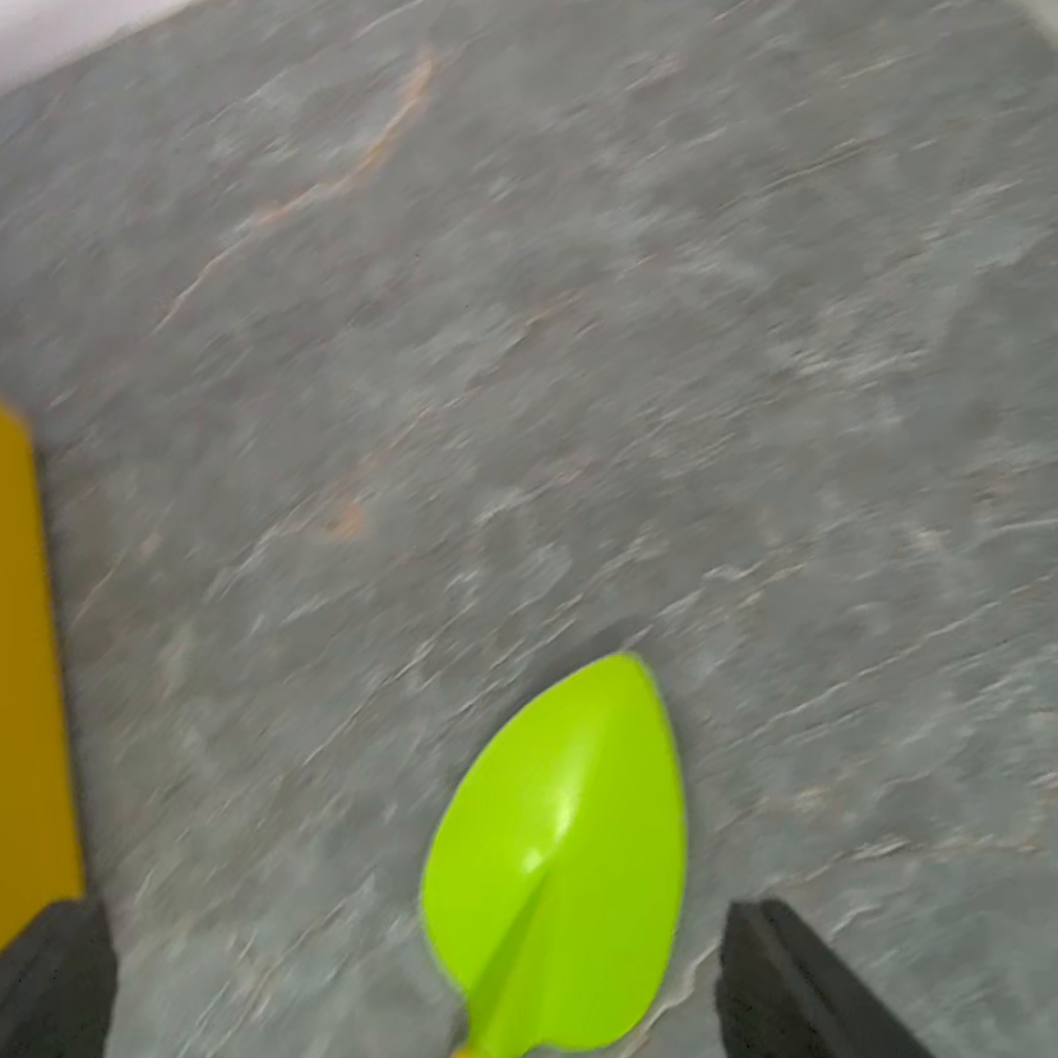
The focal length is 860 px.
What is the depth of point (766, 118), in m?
0.345
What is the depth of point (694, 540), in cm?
28.8
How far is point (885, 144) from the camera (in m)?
0.328
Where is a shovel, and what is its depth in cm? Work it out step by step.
Pixel: (557, 854)
Endpoints: (431, 944), (661, 981)
Apparent span = sqrt((661 - 431)^2 + (981 - 944)^2) = 233 px
True span: about 6.6 cm
Depth = focal length * true span / apparent span = 860 * 6.6 / 233 = 24.4 cm
